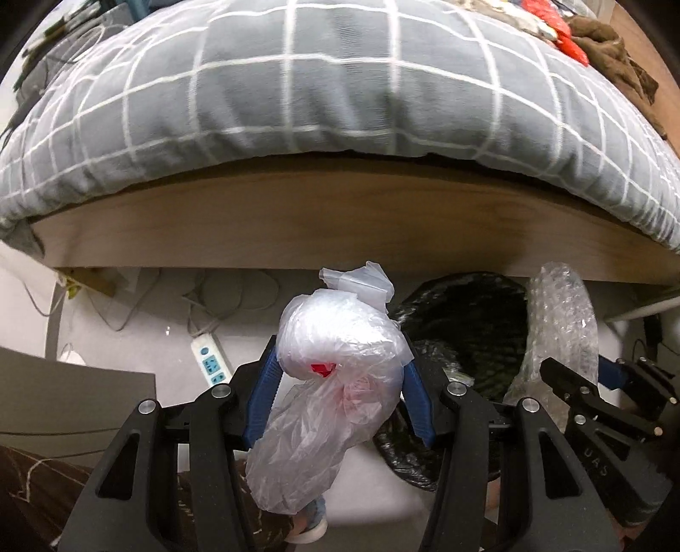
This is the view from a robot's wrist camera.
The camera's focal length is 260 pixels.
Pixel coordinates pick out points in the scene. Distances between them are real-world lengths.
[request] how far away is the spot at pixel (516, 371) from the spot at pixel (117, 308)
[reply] Roughly 944 mm.
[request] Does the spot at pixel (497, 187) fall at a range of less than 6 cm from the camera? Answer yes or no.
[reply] no
